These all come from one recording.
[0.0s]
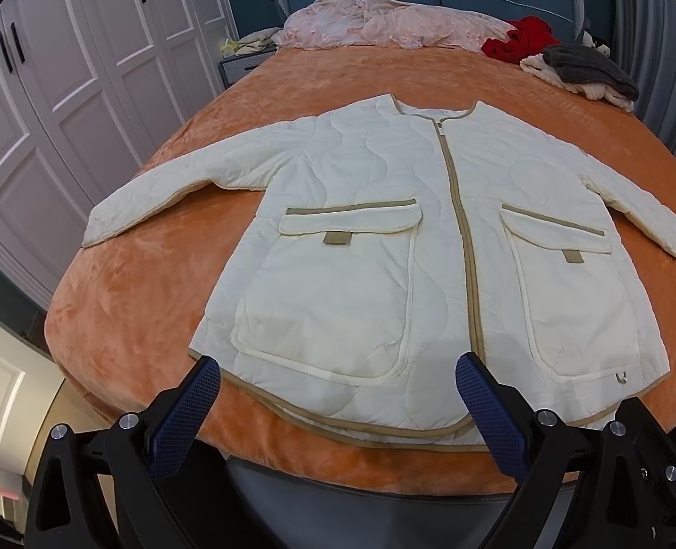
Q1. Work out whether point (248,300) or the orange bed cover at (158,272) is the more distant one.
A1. orange bed cover at (158,272)

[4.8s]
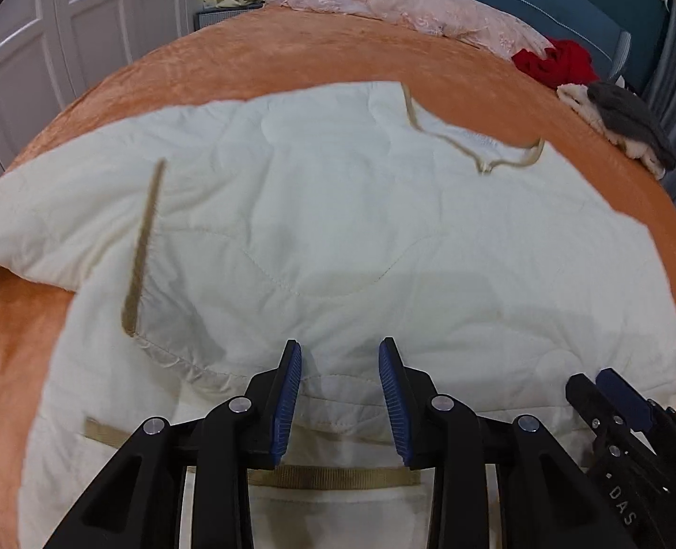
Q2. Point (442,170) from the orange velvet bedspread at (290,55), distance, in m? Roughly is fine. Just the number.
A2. 0.37

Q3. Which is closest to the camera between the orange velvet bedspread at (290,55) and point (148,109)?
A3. point (148,109)

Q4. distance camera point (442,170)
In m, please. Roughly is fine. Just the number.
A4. 0.21

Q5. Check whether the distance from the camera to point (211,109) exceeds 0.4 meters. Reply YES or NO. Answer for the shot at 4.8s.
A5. NO

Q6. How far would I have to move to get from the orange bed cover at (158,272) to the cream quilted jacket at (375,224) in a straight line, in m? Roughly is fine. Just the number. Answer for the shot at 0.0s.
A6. 0.29

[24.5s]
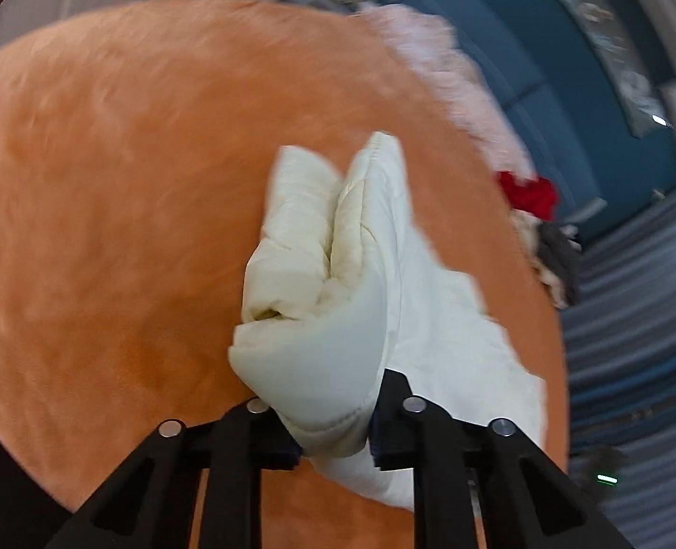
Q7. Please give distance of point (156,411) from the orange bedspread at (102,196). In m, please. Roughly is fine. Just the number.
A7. 0.15

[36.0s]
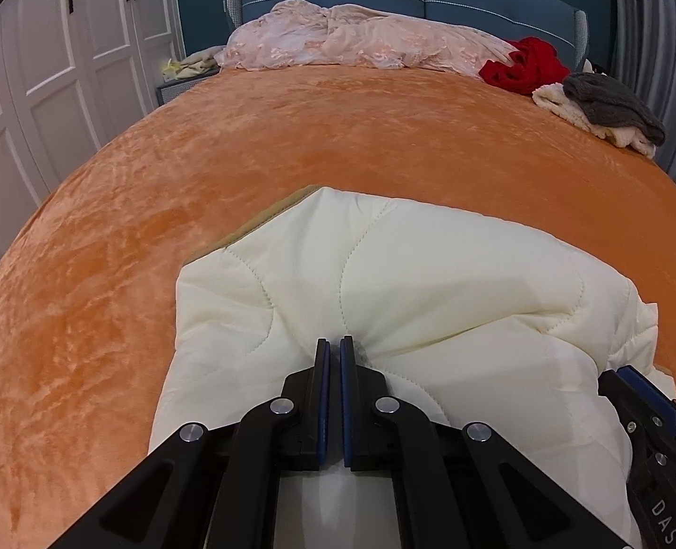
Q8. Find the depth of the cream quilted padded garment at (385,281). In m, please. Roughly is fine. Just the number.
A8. 0.13

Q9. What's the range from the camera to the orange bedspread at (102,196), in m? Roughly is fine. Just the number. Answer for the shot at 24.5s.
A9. 0.15

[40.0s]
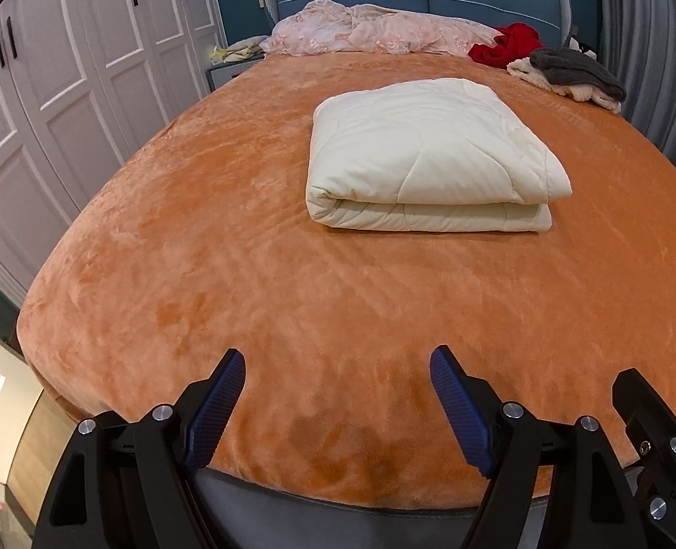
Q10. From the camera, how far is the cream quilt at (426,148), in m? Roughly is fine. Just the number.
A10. 0.23

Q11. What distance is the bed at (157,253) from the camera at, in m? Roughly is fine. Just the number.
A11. 0.30

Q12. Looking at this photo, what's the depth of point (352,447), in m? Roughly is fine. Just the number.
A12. 0.17

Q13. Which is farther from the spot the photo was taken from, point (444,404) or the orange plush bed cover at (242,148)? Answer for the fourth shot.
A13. orange plush bed cover at (242,148)

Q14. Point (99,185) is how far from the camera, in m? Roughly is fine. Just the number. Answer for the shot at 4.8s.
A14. 0.15

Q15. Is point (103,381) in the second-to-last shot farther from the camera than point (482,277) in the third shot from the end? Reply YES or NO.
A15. NO

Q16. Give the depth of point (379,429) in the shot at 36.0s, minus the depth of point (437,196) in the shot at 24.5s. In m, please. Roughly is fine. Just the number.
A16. -0.47

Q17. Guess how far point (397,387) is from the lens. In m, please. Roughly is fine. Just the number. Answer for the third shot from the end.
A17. 0.09

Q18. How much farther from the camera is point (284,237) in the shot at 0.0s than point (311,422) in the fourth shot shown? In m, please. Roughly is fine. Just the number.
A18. 0.25

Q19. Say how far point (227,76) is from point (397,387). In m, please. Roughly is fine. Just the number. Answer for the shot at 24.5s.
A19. 0.36

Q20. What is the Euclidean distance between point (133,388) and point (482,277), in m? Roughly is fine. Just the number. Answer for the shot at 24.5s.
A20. 0.59

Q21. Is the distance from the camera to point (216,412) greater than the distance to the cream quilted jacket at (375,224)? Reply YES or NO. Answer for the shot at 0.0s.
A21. NO

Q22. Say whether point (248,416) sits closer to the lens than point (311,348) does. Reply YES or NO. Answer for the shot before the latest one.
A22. YES

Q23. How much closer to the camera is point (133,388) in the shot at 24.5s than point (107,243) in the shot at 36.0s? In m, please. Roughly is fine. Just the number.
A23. 0.10

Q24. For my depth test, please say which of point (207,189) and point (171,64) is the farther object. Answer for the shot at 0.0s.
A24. point (171,64)

